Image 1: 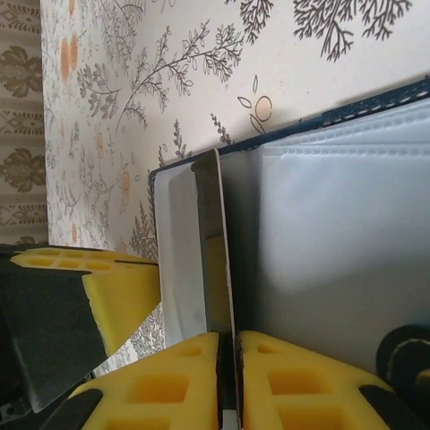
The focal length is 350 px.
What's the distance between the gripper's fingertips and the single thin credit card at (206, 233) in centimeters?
roughly 3.3cm
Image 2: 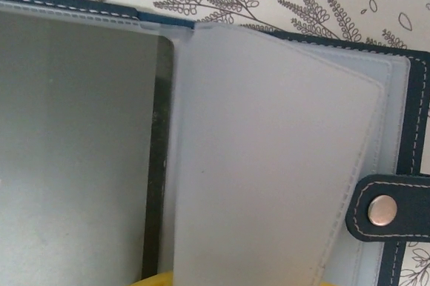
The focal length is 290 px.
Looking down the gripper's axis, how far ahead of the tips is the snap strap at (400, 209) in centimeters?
roughly 0.6cm
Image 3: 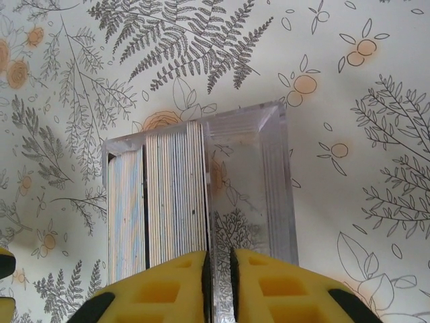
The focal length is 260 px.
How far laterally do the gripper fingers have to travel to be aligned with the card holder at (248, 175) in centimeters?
right by 1.9cm
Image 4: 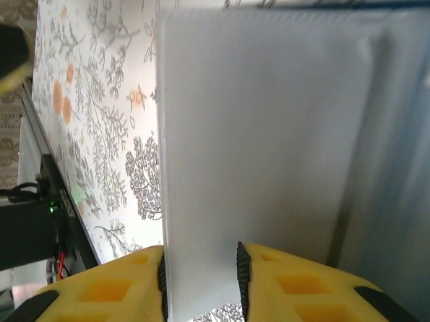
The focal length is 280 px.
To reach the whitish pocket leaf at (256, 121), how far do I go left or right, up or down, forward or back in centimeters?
right by 1.6cm, up by 4.2cm, forward by 1.4cm
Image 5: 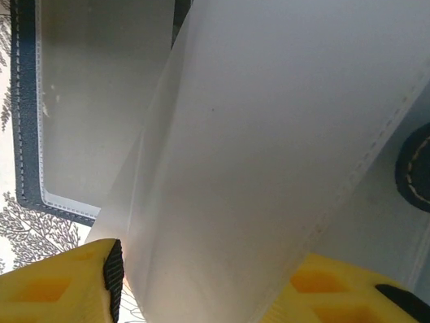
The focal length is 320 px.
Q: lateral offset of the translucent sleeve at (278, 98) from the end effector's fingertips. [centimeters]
right by 2.1cm
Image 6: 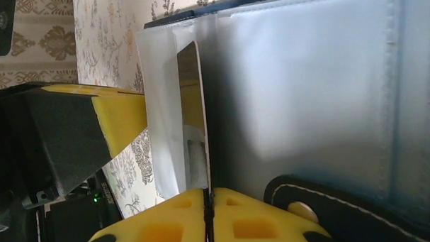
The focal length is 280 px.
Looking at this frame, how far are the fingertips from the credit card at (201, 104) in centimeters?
roughly 3.3cm
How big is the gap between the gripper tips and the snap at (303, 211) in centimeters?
roughly 3.2cm
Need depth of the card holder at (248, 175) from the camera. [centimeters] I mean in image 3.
roughly 16.0cm
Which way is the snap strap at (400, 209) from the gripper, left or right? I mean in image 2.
right
